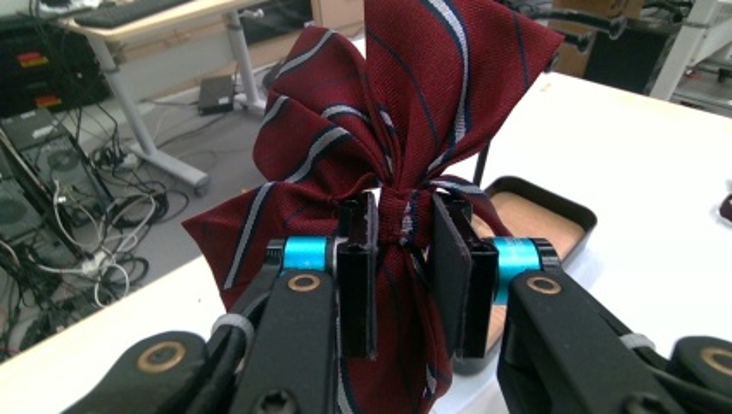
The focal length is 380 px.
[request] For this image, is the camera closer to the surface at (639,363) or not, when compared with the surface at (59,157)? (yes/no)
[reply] yes
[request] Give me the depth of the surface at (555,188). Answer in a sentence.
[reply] I'd estimate 0.41 metres.
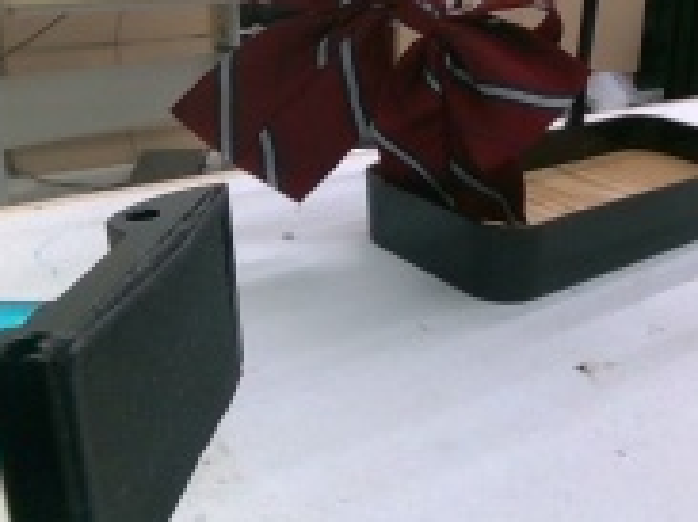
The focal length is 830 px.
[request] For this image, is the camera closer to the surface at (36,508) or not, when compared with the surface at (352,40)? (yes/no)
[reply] yes
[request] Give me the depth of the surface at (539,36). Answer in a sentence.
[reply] I'd estimate 0.29 metres.
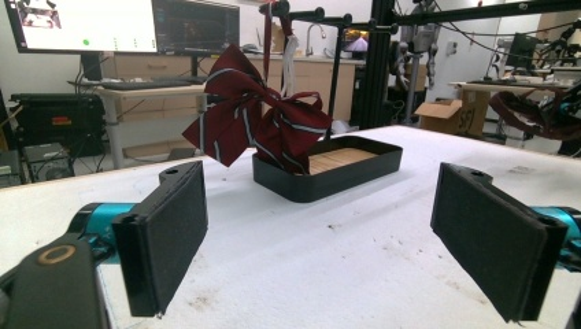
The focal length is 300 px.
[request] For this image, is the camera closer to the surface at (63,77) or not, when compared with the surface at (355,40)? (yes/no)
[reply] yes
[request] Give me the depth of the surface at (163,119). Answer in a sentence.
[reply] I'd estimate 1.87 metres.
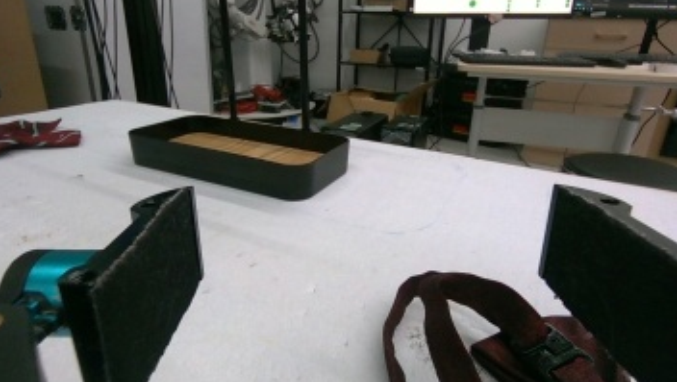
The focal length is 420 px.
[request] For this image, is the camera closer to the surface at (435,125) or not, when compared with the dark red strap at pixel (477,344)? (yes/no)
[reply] no
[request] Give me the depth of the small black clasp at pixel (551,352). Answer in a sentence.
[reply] I'd estimate 0.16 metres.
